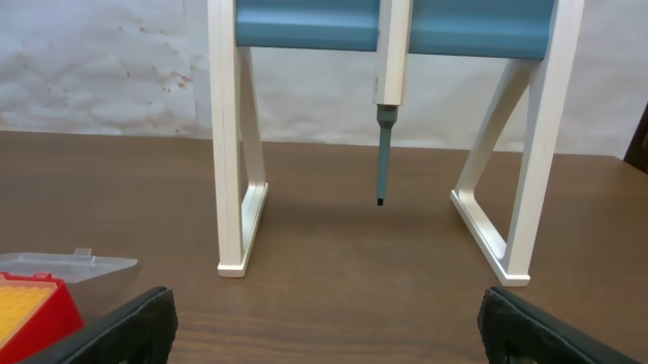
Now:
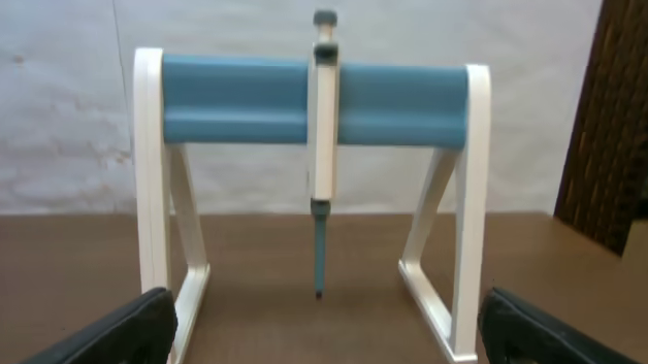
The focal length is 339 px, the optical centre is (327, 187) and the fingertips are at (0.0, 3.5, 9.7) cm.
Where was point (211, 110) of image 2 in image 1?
[282, 12]
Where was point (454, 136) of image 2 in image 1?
[535, 46]
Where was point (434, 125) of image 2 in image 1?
[516, 32]
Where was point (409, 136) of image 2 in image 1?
[485, 45]
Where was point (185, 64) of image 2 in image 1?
out of view
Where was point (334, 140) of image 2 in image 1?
[406, 45]
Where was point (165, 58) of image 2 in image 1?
out of view
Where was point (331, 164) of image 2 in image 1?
[402, 70]
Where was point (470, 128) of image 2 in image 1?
[555, 36]
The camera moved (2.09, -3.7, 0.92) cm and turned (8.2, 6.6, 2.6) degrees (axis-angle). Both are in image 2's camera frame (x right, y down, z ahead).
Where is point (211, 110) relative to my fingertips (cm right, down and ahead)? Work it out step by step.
In image 1: (282, 12)
Lens distortion: small
With the camera's turn undone = (282, 12) rotated by (-8.2, -6.6, -2.6) degrees = (239, 69)
Shift in y = 69 - 110 = -41 px
Pixels from centre = 69 - 187 = -118 px
Depth = (focal length * move down - pixels from centre * move ahead) / shift = (339 * (-3.7) - (-118) * 0.92) / (-41) = (-1254.3 - (-108.56)) / (-41) = -1145.74 / (-41) = 27.9 cm
Right of the camera = (x - centre x) * depth / focal length = (211 - 327) * 27.9 / 339 = -9.5 cm
Down from the camera = (y - centre y) * depth / focal length = (110 - 187) * 27.9 / 339 = -6.3 cm
From the fingertips = (right, down, depth) - fingertips = (-9.5, -6.3, 27.9) - (0.0, 3.5, 9.7) = (-9.5, -9.8, 18.2) cm
Between the fingers? no
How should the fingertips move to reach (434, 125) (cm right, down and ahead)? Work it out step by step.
In image 1: (516, 32)
Lens distortion: small
With the camera's turn undone = (516, 32) rotated by (-8.2, -6.6, -2.6) degrees = (454, 87)
Shift in y = 87 - 125 = -38 px
Pixels from centre = 87 - 187 = -100 px
Depth = (focal length * move down - pixels from centre * move ahead) / shift = (339 * (-3.7) - (-100) * 0.92) / (-38) = (-1254.3 - (-92)) / (-38) = -1162.3 / (-38) = 30.6 cm
Right of the camera = (x - centre x) * depth / focal length = (434 - 327) * 30.6 / 339 = 9.7 cm
Down from the camera = (y - centre y) * depth / focal length = (125 - 187) * 30.6 / 339 = -5.6 cm
From the fingertips = (right, down, depth) - fingertips = (9.7, -5.6, 30.6) - (0.0, 3.5, 9.7) = (9.7, -9.1, 20.9) cm
Between the fingers? no
